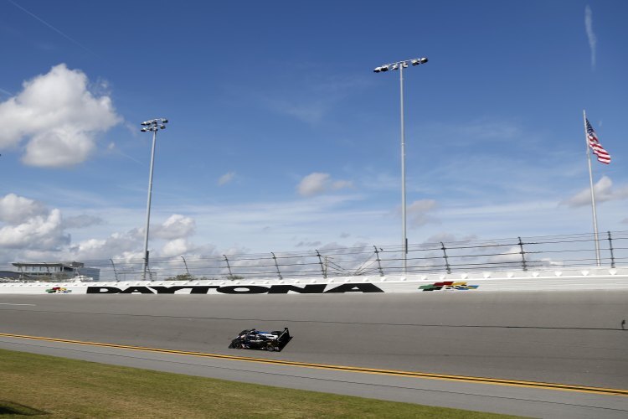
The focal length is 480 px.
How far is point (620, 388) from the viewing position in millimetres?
9492

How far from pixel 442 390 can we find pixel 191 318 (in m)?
11.8

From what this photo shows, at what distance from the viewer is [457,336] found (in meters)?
12.8

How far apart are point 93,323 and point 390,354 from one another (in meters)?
13.7

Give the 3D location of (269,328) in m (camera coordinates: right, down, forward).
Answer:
(-1.52, 4.01, 16.23)

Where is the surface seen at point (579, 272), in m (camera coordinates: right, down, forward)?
(8.38, 2.00, 15.15)

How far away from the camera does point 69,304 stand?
24703 mm

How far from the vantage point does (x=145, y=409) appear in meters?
6.88

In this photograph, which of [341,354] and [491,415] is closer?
[491,415]

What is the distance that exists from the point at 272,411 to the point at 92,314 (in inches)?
682

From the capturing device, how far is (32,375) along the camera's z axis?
28.7 ft

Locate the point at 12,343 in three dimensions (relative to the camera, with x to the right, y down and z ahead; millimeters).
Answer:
(-10081, 4488, 16000)

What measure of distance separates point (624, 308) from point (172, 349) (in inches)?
523

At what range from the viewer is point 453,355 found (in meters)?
11.9

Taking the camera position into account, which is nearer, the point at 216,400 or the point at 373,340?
the point at 216,400

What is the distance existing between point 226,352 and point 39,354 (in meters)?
5.16

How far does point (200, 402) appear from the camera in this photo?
773cm

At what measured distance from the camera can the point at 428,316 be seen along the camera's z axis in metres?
14.4

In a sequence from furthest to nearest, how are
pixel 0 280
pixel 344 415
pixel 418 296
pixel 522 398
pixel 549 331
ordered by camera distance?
pixel 0 280
pixel 418 296
pixel 549 331
pixel 522 398
pixel 344 415

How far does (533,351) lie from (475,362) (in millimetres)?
1421

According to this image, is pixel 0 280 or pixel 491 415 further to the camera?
pixel 0 280

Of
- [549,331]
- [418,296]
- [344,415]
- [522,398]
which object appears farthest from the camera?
[418,296]

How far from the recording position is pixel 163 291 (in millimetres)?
24094
